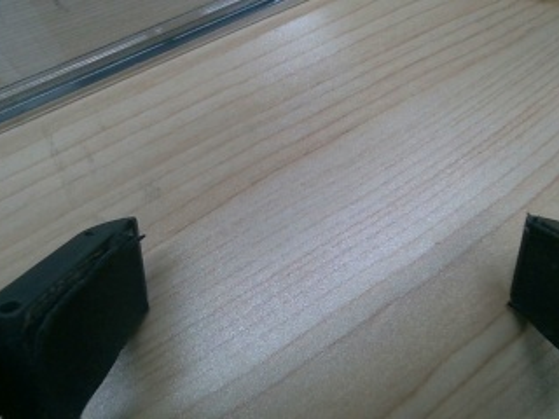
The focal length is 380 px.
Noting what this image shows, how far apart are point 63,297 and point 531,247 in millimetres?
89

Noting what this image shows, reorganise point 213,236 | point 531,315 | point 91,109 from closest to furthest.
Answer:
point 531,315 → point 213,236 → point 91,109

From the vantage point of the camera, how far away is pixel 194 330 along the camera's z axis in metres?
0.093

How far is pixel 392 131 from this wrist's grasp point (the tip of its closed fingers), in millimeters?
39

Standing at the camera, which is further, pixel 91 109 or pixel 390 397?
pixel 91 109

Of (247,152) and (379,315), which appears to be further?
(247,152)

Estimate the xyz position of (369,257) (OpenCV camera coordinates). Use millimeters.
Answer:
(24, 13, 100)

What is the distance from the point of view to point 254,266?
0.100m

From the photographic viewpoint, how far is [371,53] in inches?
5.25

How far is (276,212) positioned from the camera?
4.20 inches

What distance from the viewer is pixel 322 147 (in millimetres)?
116

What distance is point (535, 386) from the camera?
8.5cm

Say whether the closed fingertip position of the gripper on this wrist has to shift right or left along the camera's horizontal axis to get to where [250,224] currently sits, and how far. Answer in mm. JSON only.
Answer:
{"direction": "left", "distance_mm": 21}

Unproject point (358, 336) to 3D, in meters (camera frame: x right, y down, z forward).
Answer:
(0.019, 0.031, 0.091)

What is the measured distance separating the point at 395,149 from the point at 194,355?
8.1 cm

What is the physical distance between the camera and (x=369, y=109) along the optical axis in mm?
122

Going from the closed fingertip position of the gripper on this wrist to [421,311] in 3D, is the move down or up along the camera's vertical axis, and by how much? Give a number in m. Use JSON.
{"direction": "down", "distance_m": 0.019}

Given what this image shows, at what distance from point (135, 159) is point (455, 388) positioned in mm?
106

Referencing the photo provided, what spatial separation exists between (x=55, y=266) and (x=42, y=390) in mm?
19

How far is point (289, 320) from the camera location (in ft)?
0.307

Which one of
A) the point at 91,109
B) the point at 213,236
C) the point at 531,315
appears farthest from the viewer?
the point at 91,109

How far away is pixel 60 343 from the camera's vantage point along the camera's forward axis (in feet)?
0.199

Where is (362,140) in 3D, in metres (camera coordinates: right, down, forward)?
(0.026, -0.021, 0.117)

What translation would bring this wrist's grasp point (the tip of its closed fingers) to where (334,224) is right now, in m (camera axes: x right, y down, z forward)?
(0.002, -0.002, -0.008)

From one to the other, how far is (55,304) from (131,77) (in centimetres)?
9.4

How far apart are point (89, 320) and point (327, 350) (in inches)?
2.06

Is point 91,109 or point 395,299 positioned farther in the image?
point 91,109
